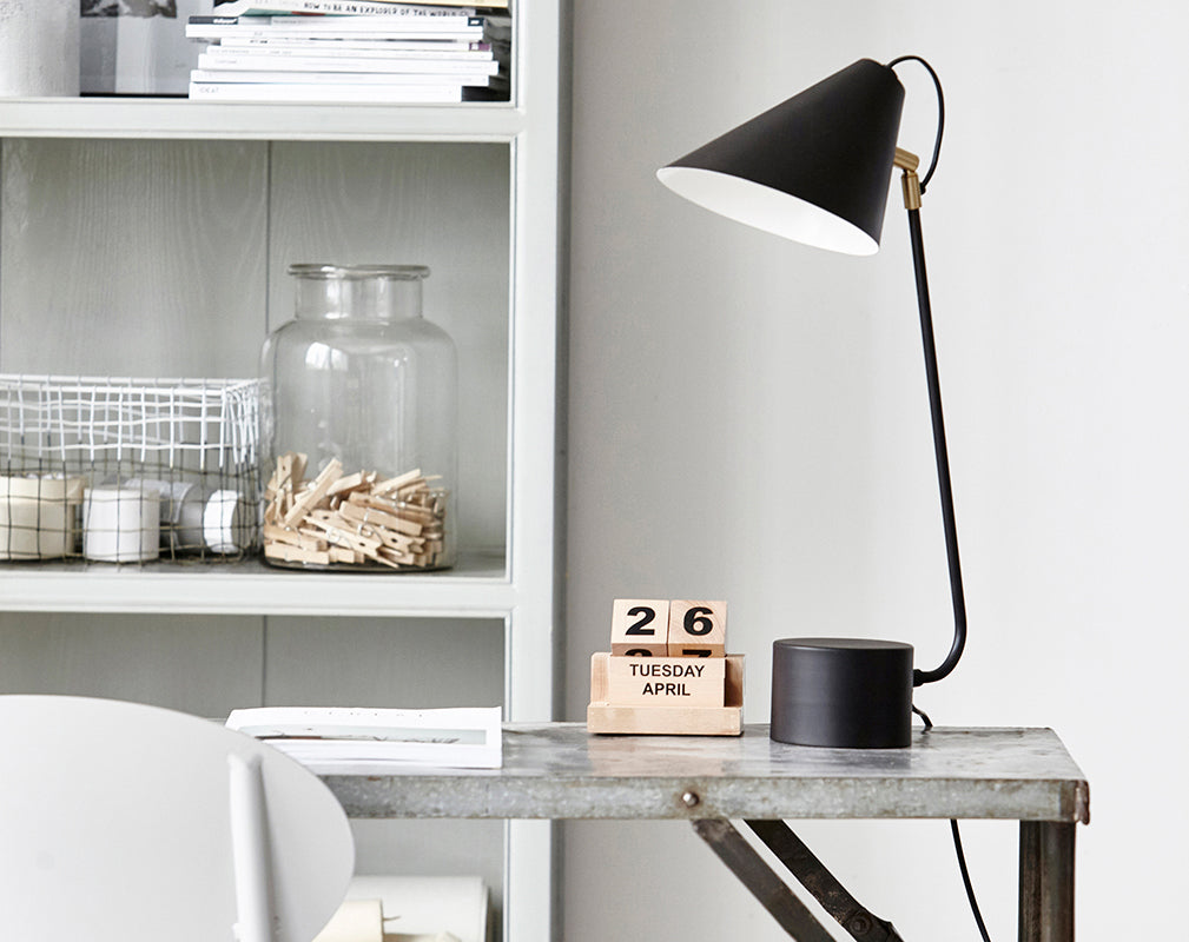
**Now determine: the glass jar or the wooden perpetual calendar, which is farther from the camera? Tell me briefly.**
The glass jar, I'd say.

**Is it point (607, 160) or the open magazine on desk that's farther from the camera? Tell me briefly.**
Point (607, 160) is more distant.

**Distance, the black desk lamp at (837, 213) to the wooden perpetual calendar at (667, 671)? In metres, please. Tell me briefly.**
Just about 0.3 m.

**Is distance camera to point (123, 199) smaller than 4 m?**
Yes

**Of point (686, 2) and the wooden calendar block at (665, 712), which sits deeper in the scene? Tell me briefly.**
That would be point (686, 2).

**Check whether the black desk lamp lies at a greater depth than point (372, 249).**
No

